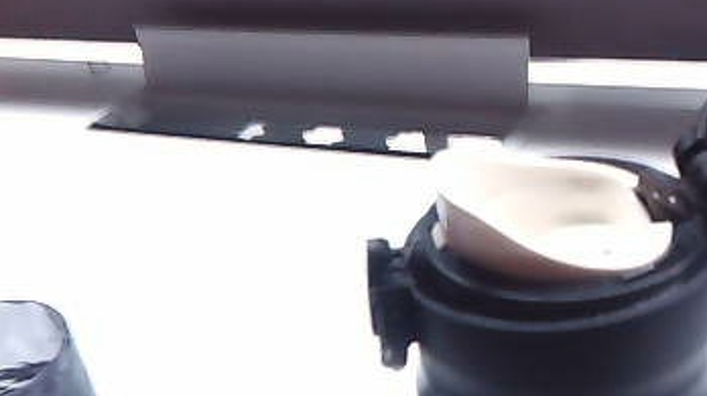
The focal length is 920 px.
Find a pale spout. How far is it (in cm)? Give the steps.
Pixel: (551, 218)
Endpoints: (436, 199), (669, 239)
Size in pixels = sqrt((669 - 436)**2 + (239 - 199)**2) = 236 px
Physical size ~ 4.2 cm
Distance = focal length * physical size / size in pixels = 920 * 4.2 / 236 = 16.4 cm
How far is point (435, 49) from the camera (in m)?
0.705
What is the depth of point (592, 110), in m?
0.686
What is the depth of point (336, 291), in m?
0.540
